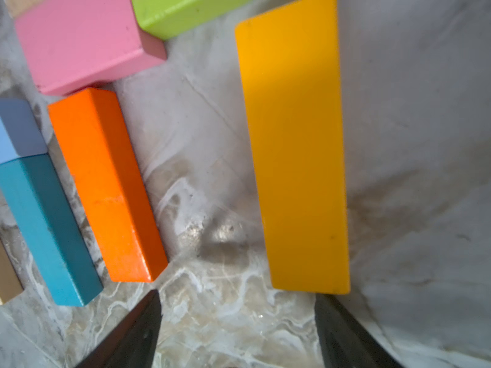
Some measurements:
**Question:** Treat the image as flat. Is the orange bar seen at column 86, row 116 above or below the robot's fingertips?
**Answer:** above

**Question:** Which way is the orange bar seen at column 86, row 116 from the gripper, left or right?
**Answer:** left

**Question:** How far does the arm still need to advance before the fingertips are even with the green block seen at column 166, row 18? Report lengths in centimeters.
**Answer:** 2.5 centimeters

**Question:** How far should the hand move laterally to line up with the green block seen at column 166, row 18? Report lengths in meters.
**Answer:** left 0.026 meters

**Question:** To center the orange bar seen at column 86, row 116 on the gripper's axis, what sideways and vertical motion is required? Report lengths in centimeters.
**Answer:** left 6.8 centimeters, up 7.2 centimeters

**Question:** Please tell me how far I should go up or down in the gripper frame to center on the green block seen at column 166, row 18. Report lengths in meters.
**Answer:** up 0.103 meters

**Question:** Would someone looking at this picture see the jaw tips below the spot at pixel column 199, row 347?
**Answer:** no

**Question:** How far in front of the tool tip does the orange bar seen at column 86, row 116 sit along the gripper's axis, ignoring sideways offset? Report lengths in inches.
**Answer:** 1.2 inches

